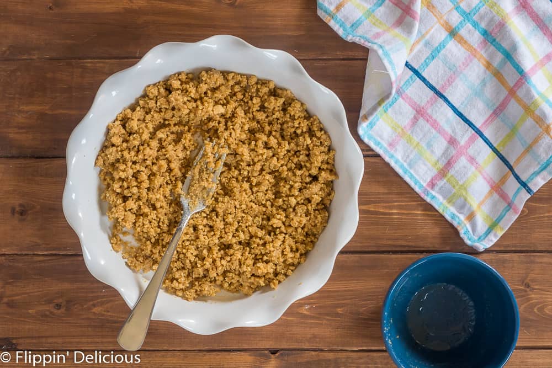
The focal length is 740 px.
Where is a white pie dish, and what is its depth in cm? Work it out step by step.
Pixel: (98, 223)
Endpoints: (80, 121), (341, 247)
Span in pixels = sqrt((341 - 80)**2 + (247 - 121)**2) = 290 px
True span ~ 26.3 cm
Depth = focal length * true span / span in pixels = 740 * 26.3 / 290 = 67.1 cm
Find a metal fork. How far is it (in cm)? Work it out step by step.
Pixel: (152, 291)
Endpoints: (125, 349), (213, 142)
Span in pixels = sqrt((213 - 125)**2 + (349 - 142)**2) = 225 px
True span ~ 20.0 cm
Depth = focal length * true span / span in pixels = 740 * 20.0 / 225 = 65.8 cm
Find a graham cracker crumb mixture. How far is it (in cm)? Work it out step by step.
Pixel: (245, 189)
Endpoints: (99, 154), (328, 206)
Span in pixels = sqrt((328 - 99)**2 + (206 - 154)**2) = 235 px
True span ~ 21.6 cm
Depth = focal length * true span / span in pixels = 740 * 21.6 / 235 = 68.0 cm
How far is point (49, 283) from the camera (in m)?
0.737
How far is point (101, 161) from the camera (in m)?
0.684
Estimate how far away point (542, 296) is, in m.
0.743
